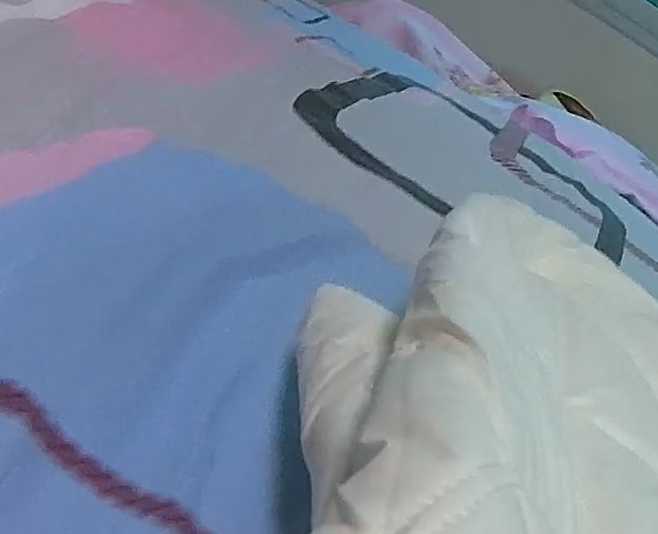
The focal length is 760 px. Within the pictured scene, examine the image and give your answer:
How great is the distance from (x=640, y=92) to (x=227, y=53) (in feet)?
5.285

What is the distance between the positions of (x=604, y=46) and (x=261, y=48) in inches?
60.11

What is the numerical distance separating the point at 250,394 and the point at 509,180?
1.213 ft

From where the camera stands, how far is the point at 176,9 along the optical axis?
1.709 feet

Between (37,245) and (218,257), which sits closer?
(37,245)

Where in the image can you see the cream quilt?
(618, 467)

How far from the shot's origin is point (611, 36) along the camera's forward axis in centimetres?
179.8

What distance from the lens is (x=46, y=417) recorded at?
20.1 centimetres

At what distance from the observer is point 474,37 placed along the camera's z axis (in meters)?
1.878

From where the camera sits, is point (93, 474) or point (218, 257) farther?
point (218, 257)

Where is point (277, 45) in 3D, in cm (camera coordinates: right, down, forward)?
(-4.4, -16.9, 56.0)

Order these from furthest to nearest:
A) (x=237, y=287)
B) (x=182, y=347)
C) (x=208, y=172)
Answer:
1. (x=208, y=172)
2. (x=237, y=287)
3. (x=182, y=347)

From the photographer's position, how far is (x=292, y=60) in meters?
0.541

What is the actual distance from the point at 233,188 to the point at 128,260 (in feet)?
0.293

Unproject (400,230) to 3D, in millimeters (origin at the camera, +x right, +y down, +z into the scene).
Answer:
(37, -19, 400)

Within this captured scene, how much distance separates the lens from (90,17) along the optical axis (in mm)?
439

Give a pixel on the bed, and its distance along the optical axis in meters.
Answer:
(9, 244), 0.250 meters

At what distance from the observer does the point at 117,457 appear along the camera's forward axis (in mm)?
201

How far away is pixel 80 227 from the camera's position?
274mm
